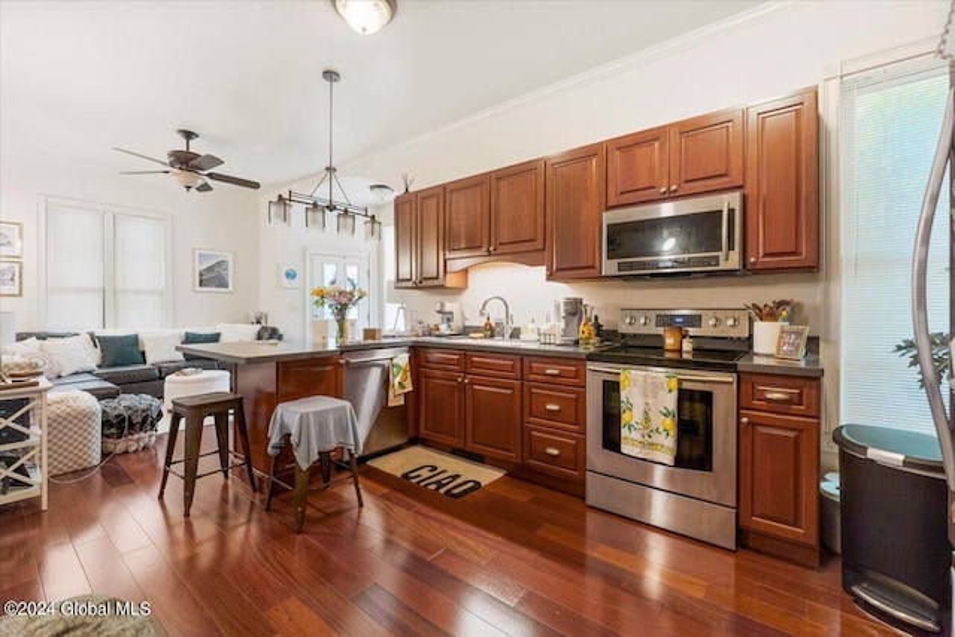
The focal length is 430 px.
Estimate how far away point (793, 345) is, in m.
2.15
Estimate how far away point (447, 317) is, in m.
4.11
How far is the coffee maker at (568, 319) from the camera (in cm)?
318.0
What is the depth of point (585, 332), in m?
2.95
